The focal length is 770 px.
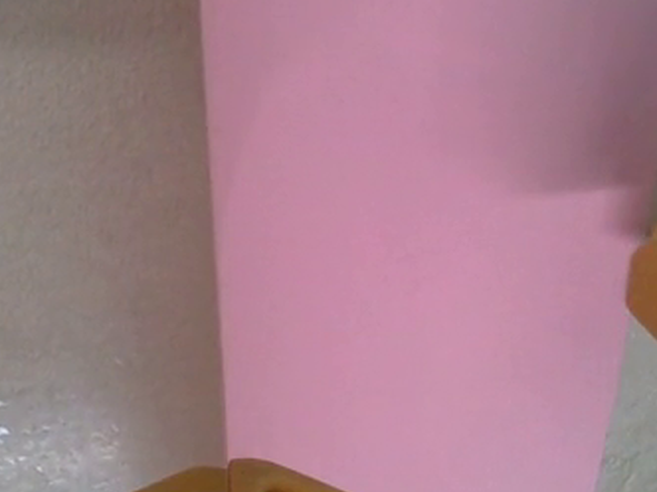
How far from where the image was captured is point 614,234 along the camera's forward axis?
0.207 meters

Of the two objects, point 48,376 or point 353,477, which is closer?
point 48,376

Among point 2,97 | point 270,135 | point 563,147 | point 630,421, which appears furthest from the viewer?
point 630,421

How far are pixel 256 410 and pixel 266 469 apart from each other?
99mm

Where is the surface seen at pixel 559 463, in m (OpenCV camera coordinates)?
(0.062, 0.059, 0.223)

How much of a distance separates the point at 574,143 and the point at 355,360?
7.5 centimetres

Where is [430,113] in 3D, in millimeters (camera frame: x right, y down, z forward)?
(23, -30, 179)

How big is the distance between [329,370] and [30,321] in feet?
0.235

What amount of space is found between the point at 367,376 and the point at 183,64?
0.088 m

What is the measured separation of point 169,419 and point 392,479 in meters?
0.062

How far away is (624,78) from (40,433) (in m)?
0.161

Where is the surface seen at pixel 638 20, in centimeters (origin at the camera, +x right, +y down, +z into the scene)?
(7.2, -5.3, 19.1)

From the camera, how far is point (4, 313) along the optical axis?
6.29 inches

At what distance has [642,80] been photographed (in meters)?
0.196

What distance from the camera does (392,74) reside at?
17.3cm

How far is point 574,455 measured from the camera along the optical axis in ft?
0.736

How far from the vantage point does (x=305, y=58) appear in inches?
6.53

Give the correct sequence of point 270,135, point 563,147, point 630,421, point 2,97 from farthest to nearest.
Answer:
1. point 630,421
2. point 563,147
3. point 270,135
4. point 2,97

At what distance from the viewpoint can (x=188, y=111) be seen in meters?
0.161

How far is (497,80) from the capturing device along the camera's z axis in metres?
0.182

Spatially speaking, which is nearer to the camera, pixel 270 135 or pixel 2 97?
pixel 2 97

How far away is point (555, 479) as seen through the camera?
22.4 cm

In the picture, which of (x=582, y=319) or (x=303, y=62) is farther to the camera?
(x=582, y=319)
